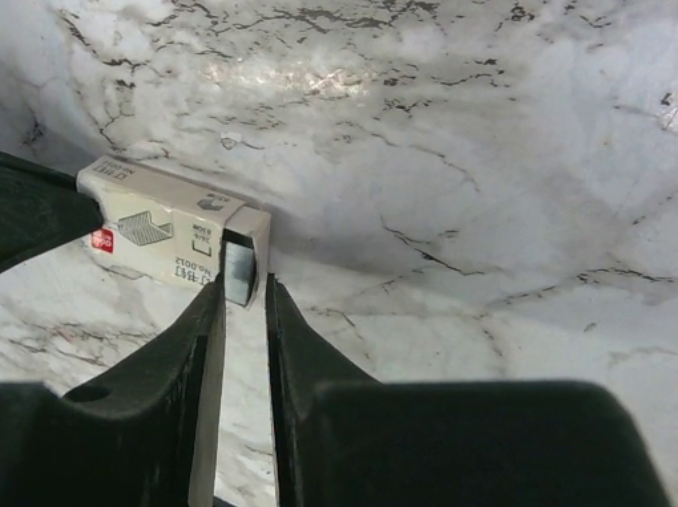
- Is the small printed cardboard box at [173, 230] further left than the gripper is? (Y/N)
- Y
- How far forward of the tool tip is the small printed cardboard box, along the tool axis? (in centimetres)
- 2.1 centimetres more.
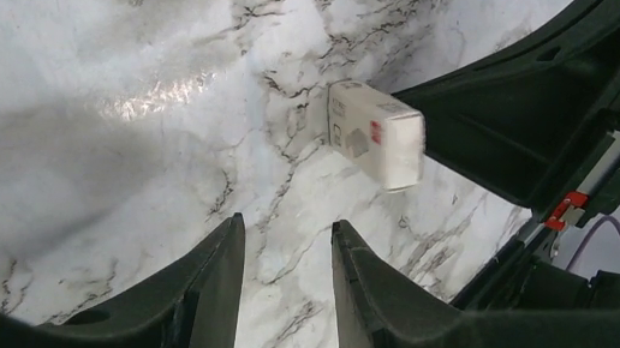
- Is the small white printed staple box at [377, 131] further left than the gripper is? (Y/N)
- N
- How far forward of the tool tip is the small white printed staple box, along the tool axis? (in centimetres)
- 4.5 centimetres more.
